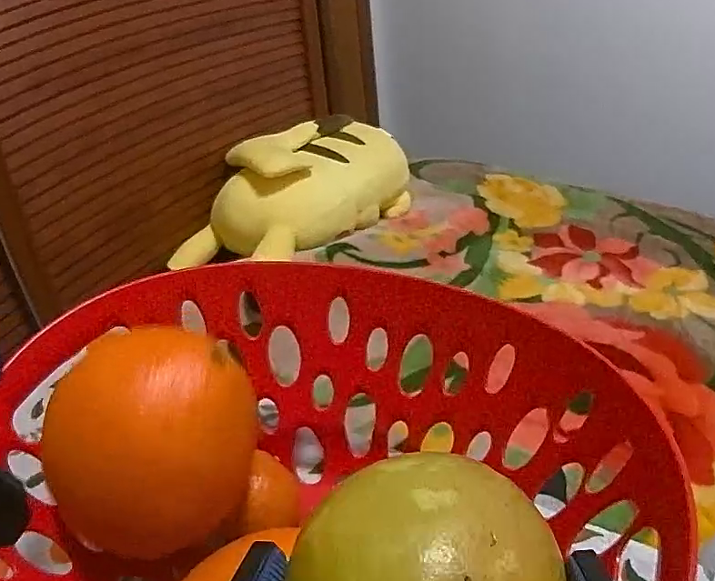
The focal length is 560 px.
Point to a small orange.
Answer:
(275, 488)

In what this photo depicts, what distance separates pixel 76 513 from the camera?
0.516 ft

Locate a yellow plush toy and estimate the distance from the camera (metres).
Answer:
(309,188), 0.932 metres

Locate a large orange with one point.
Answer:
(146,442)

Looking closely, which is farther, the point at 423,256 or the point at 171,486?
the point at 423,256

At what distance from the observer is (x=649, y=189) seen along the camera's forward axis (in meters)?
1.770

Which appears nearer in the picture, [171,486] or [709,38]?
[171,486]

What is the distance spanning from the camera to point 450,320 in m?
0.233

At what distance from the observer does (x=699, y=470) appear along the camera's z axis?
0.534 m

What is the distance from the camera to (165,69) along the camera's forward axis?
0.851 metres

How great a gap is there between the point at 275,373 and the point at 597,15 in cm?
182.0

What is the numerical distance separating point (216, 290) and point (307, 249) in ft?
2.203

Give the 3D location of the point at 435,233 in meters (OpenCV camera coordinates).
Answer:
(0.144, -0.110, 1.053)

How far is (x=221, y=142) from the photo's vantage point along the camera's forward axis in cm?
99.2

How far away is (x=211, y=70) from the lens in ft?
3.045

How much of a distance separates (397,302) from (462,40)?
1940mm

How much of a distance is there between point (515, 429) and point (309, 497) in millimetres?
98

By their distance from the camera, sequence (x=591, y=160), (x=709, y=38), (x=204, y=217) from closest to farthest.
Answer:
1. (x=204, y=217)
2. (x=709, y=38)
3. (x=591, y=160)

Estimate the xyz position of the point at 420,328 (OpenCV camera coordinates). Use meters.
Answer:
(0.027, 0.016, 0.241)

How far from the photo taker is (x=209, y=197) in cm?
100.1

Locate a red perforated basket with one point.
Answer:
(637, 442)
